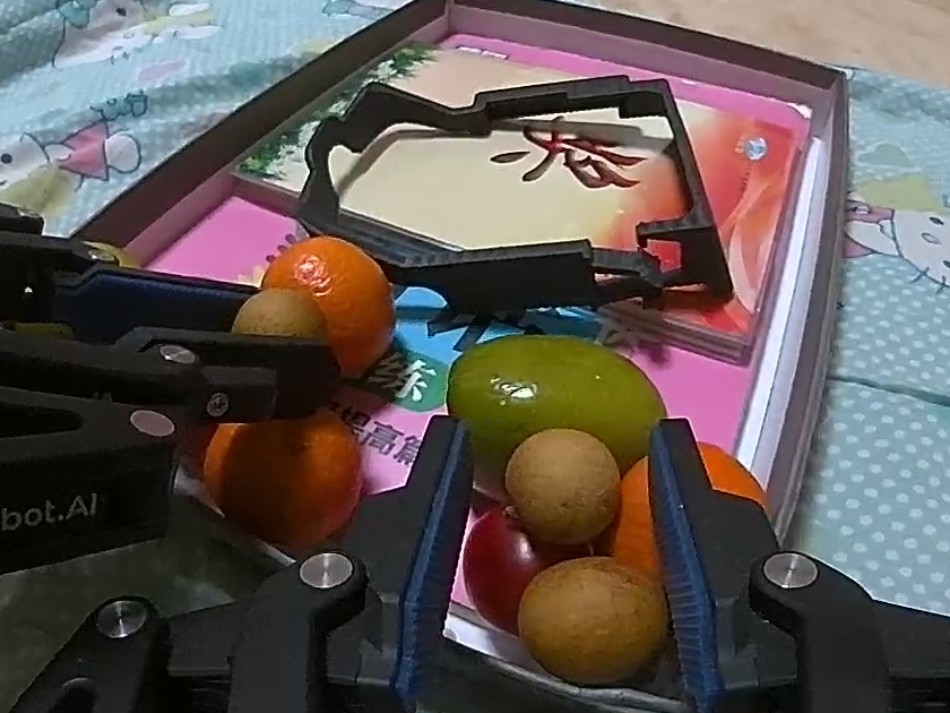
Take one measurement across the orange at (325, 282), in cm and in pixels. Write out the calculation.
Physical size ~ 3.9 cm
Edges: (291, 246), (388, 349)
Apparent size = sqrt((388 - 291)**2 + (349 - 246)**2) = 141 px
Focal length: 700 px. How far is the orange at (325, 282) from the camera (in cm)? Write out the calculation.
Distance = focal length * physical size / apparent size = 700 * 3.9 / 141 = 19.4 cm
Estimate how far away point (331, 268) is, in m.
0.178
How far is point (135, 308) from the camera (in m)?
0.134
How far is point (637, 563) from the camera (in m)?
0.125
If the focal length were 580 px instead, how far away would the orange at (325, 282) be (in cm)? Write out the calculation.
Distance = focal length * physical size / apparent size = 580 * 3.9 / 141 = 16.0 cm
